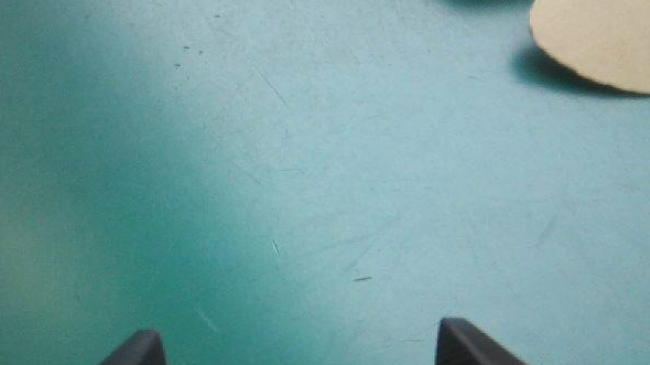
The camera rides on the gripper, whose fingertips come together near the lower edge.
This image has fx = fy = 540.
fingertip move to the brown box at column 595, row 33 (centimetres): right 17.1; up 6.1; forward 22.6
